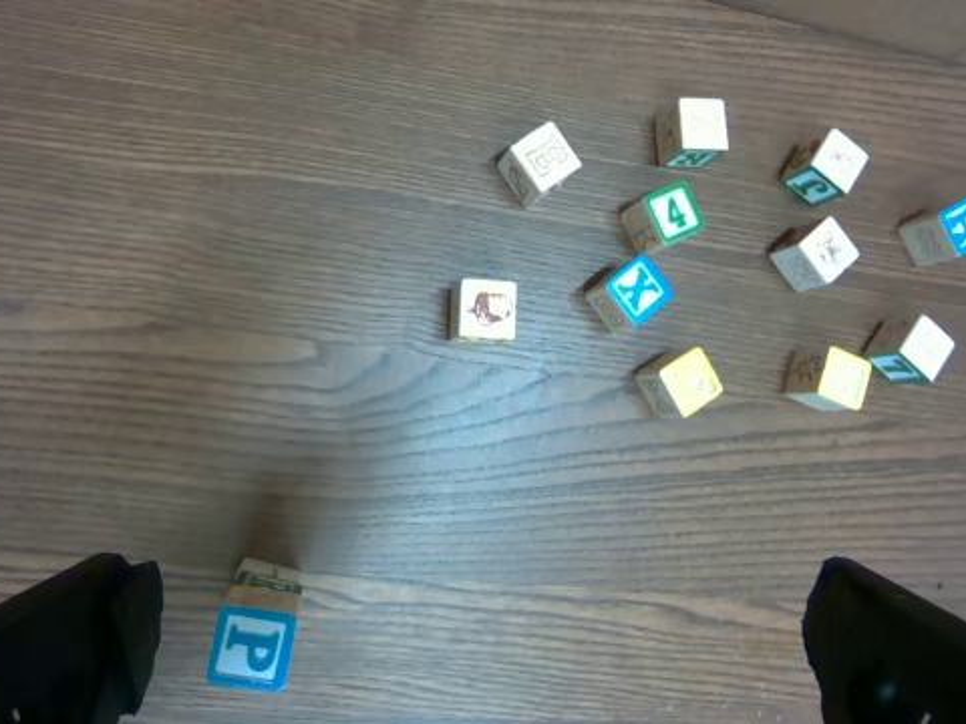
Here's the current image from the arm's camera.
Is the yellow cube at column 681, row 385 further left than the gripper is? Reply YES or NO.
NO

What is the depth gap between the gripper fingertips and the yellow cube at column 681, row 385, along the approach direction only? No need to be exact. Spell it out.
ten inches

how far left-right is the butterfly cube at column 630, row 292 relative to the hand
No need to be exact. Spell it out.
right by four inches

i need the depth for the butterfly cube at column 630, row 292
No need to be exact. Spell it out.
fourteen inches

